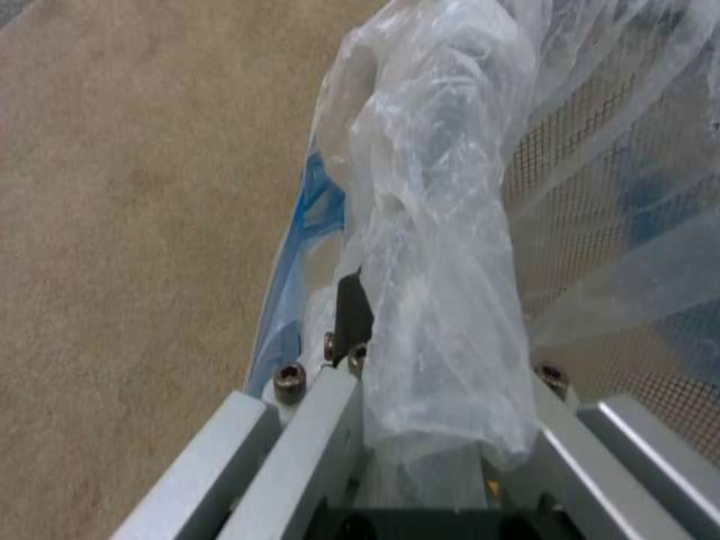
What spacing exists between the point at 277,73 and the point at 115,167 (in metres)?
0.24

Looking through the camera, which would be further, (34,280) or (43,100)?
(43,100)

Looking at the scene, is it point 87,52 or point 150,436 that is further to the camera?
point 87,52

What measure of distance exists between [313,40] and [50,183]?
0.40 m

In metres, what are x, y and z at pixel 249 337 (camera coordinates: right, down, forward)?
(-0.132, 0.061, 0.432)

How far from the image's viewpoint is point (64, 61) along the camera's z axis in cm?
50.0

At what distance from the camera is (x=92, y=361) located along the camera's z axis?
15.51 inches

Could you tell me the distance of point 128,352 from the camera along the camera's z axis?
0.40 m

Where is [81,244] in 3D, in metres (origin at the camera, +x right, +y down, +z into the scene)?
(-0.332, -0.021, 0.429)

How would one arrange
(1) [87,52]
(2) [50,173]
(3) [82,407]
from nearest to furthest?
1. (3) [82,407]
2. (2) [50,173]
3. (1) [87,52]

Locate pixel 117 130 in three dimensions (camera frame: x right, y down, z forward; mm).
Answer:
(-325, -138, 483)

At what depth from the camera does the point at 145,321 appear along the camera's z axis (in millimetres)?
416

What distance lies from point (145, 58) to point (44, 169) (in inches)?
6.93

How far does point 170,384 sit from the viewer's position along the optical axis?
0.40 m

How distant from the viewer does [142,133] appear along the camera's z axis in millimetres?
487

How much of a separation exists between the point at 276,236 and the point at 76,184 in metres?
0.25

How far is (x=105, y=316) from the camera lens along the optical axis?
40.9 cm

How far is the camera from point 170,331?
1.369 feet

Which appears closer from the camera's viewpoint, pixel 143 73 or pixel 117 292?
pixel 117 292

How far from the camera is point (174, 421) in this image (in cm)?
39.0

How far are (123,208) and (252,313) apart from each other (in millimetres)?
190

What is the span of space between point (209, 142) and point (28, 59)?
0.26 m

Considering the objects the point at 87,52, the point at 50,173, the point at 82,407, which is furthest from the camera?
the point at 87,52
